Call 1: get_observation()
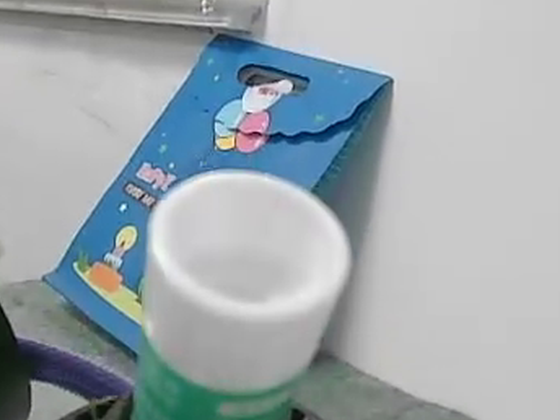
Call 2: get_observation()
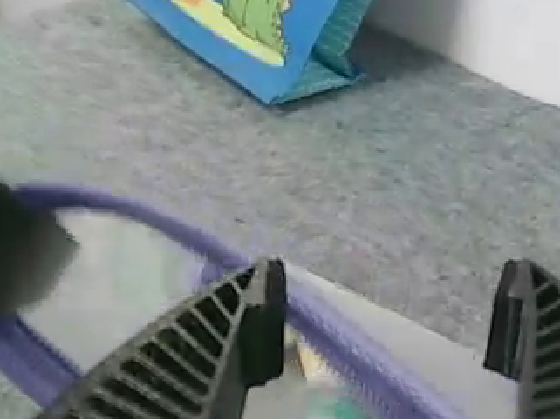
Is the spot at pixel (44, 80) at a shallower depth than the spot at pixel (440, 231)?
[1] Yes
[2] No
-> [2] No
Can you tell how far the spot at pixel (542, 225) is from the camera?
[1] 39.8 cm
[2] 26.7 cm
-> [1] 39.8 cm
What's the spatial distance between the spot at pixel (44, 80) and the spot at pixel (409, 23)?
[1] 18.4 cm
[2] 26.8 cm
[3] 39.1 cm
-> [2] 26.8 cm
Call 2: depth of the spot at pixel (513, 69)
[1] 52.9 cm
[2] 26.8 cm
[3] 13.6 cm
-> [1] 52.9 cm
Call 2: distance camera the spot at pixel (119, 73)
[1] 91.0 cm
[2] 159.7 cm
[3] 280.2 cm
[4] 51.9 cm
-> [4] 51.9 cm
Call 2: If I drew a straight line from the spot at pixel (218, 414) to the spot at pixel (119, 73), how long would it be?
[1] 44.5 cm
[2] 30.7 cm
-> [1] 44.5 cm
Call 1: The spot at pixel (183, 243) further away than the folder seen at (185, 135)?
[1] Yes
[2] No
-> [2] No
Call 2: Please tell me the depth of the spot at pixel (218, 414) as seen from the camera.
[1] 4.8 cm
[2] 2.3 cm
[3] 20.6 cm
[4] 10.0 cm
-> [4] 10.0 cm
